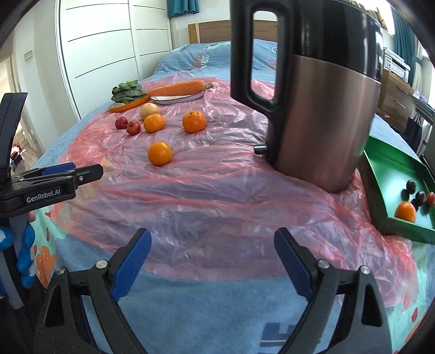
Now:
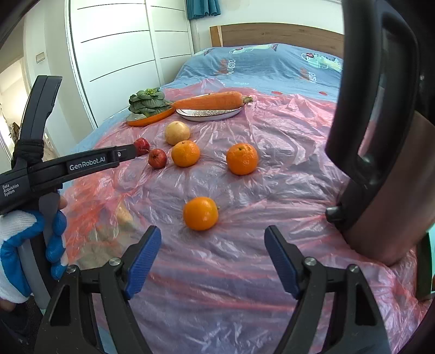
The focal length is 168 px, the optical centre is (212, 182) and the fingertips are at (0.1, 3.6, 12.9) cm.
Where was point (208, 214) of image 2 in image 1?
[164, 151]
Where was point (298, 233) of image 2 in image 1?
[228, 160]
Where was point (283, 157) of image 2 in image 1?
[226, 119]
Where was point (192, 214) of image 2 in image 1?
[153, 151]
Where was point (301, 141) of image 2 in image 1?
[243, 109]
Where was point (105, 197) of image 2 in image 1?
[93, 156]
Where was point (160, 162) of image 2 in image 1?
[135, 129]
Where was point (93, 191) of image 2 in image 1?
[83, 154]
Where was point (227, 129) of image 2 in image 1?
[188, 106]
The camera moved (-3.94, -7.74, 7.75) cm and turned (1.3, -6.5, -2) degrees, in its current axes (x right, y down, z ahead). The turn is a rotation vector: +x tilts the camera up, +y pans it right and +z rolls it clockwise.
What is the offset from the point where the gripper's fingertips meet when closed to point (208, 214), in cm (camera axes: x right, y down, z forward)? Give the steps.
In image 1: (164, 151)
Lens distortion: small
With the camera's turn undone = (164, 151) rotated by (-1.3, 6.5, 2) degrees = (185, 154)
Shift in y = 154 - 214 = -60 px
Pixels from centre = 154 - 182 = -28 px
Depth = (focal length · move down - pixels from centre · move ahead) / shift = (168 · (-7.74) - (-28) · 7.75) / (-60) = (-1300.32 - (-217)) / (-60) = -1083.32 / (-60) = 18.1 cm
Right of the camera = (x - centre x) · depth / focal length = (208 - 212) · 18.1 / 168 = -0.4 cm
Down from the camera = (y - centre y) · depth / focal length = (214 - 182) · 18.1 / 168 = 3.4 cm
Offset = (right, down, depth) - fingertips = (-0.4, 3.4, 18.1) - (0.1, 3.6, 12.9) = (-0.5, -0.2, 5.2) cm
Between the fingers? no
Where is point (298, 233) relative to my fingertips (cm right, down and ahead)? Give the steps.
In image 1: (228, 160)
Lens distortion: too large to triangulate
Estimated depth ≈ 15.1 cm
Right of the camera ≈ 8.9 cm
Down from the camera ≈ 5.3 cm
Offset = (right, down, depth) - fingertips = (8.9, 5.3, 15.1) - (0.1, 3.6, 12.9) = (8.8, 1.7, 2.2) cm
Between the fingers? no
